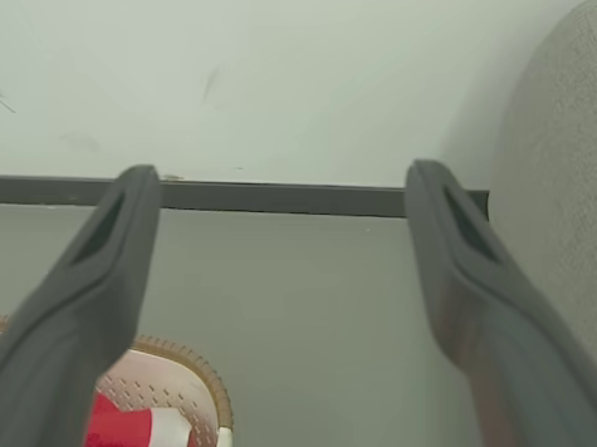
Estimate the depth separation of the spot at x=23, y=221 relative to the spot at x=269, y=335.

121 millimeters.

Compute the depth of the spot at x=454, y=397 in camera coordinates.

585 millimeters.

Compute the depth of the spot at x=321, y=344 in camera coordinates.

625 millimeters.

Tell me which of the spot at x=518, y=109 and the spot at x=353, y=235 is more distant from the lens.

The spot at x=353, y=235.

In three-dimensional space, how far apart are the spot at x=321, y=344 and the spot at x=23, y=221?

402 millimeters.

